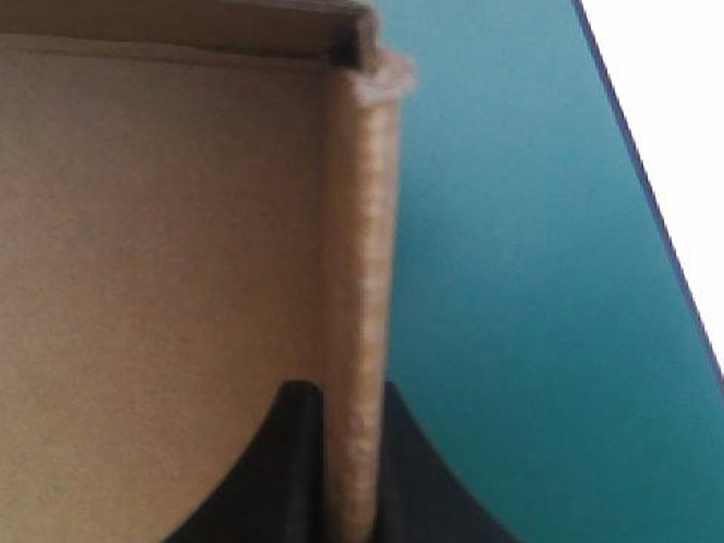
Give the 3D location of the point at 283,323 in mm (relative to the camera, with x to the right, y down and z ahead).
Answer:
(-18, 12, 169)

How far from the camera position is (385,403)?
0.11m

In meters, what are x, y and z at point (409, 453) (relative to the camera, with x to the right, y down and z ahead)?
(0.006, 0.023, 0.095)

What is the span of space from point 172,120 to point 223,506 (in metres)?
0.10

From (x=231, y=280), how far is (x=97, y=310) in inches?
1.20

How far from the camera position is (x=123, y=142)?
158 mm

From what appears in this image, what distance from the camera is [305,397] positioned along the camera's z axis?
11.1cm

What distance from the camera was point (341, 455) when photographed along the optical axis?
9.7 centimetres

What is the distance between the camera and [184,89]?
0.16 meters

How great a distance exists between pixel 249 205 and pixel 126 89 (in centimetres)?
3.6

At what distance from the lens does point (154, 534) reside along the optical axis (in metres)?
0.18

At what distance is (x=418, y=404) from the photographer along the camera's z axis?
19.6 cm

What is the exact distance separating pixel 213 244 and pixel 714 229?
167 millimetres

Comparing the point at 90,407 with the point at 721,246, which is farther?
the point at 721,246

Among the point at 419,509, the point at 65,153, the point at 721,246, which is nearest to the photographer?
the point at 419,509

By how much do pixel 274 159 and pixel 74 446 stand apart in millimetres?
82

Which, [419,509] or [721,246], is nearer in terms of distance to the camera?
[419,509]

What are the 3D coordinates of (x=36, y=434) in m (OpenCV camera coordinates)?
(-0.075, 0.038, 0.171)

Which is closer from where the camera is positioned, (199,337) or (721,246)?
(199,337)

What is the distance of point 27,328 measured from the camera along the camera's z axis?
165mm

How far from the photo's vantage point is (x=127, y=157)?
0.16m

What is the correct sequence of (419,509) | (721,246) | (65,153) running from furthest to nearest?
(721,246) > (65,153) > (419,509)

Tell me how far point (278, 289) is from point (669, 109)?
0.473 feet
